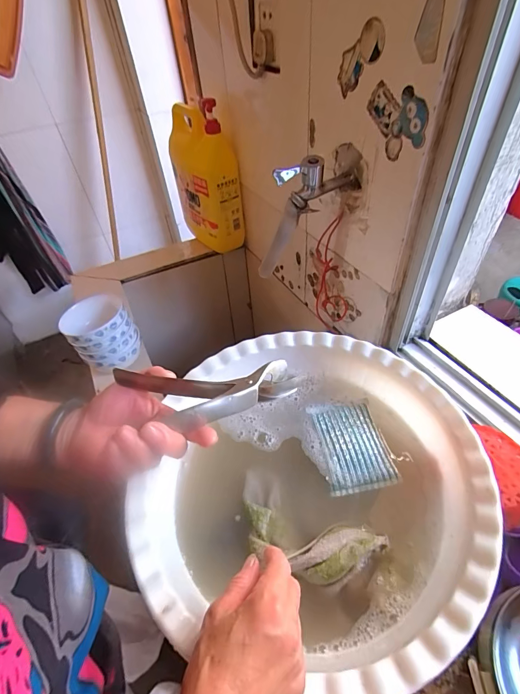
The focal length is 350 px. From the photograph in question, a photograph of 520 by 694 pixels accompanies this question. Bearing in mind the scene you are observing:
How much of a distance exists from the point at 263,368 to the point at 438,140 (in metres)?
0.31

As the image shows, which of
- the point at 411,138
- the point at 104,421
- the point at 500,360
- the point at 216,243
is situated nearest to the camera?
the point at 104,421

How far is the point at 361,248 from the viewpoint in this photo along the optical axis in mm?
539

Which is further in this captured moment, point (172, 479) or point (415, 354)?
point (415, 354)

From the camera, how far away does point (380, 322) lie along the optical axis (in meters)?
0.57

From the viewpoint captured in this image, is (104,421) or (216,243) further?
(216,243)

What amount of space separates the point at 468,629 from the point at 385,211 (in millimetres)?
448

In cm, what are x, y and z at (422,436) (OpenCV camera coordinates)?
(21.0, 11.5, 45.0)

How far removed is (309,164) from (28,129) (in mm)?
1490

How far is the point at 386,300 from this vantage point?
536mm

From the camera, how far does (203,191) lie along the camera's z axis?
0.81 meters

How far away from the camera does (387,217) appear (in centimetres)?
46.5

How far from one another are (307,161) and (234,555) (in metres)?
0.50

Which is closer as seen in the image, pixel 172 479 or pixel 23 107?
pixel 172 479

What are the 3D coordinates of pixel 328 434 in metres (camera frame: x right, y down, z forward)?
(0.091, 0.114, 0.461)

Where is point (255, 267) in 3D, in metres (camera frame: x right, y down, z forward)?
(-0.011, -0.229, 1.003)

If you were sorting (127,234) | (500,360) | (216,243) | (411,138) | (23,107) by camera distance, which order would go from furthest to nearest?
(127,234) > (23,107) > (216,243) > (500,360) > (411,138)

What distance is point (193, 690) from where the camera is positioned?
227 mm

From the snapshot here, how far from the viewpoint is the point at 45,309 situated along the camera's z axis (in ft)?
5.41

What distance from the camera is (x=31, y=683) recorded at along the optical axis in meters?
0.19

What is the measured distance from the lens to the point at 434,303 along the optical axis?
58.6cm

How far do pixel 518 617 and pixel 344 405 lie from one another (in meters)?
0.27

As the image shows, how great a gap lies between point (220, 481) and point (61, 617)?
260mm
